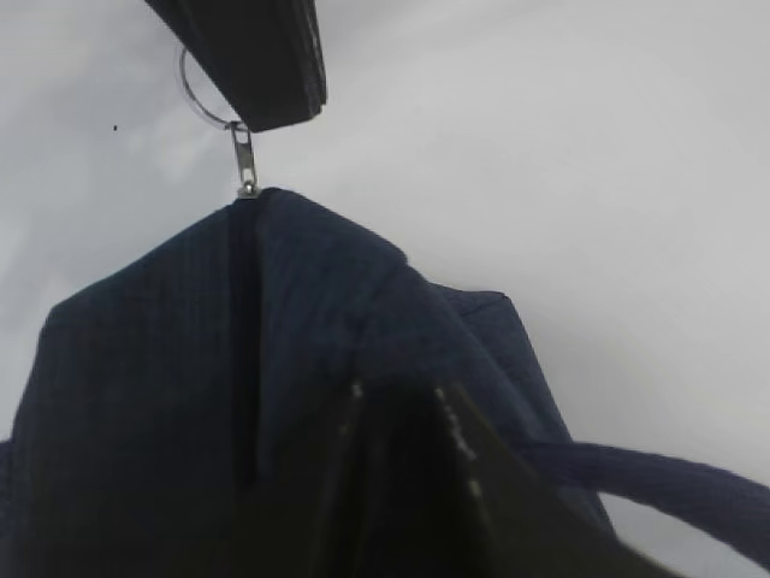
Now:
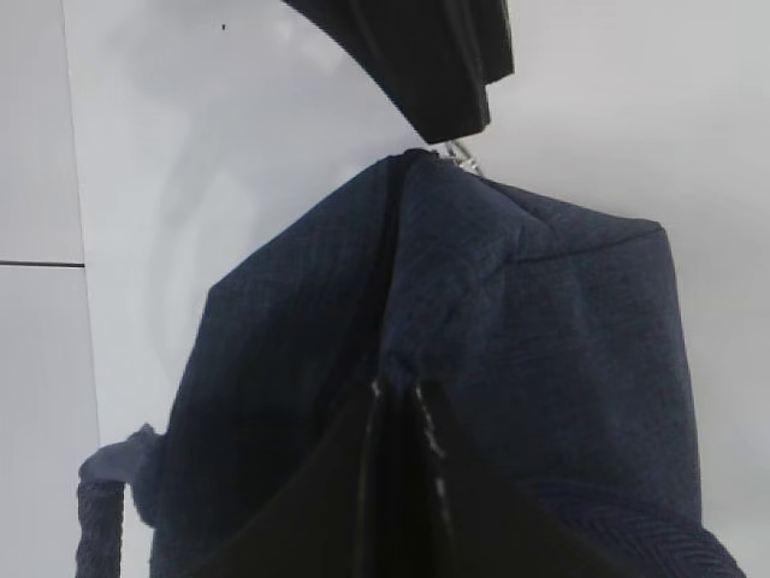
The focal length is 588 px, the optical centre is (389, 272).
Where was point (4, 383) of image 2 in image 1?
out of view
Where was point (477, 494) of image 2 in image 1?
on the gripper
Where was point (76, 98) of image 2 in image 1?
out of view
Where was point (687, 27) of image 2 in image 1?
[521, 104]
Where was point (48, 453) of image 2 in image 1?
out of view
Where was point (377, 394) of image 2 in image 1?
on the gripper
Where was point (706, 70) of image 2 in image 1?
[539, 142]
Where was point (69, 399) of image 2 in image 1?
out of view
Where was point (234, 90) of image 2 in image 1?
[81, 142]
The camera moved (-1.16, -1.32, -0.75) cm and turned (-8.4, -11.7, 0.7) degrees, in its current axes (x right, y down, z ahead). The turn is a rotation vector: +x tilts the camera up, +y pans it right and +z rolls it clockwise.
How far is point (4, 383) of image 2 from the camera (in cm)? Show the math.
In image 1: out of view, so can't triangulate
Depth by eye ≈ 46.6 cm
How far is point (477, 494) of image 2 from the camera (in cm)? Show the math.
In image 1: it moves with the camera, so can't triangulate
Depth by eye ≈ 7.8 cm
